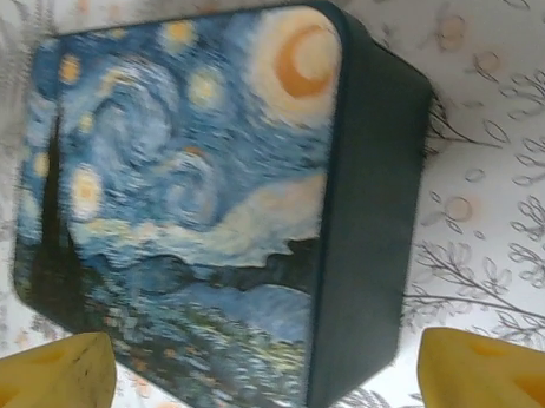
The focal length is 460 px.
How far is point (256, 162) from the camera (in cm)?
13.5
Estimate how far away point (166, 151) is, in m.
0.160
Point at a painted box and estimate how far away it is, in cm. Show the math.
Pixel: (222, 169)
Opposite edges: (191, 404), (240, 11)
Size in the image = √((240 − 191)² + (404 − 11)²) = 396 px
Physical size ≈ 12.5 cm
Distance = focal length × physical size ÷ size in the image = 460 × 12.5 ÷ 396 = 14.5 cm
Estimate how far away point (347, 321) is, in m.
0.138
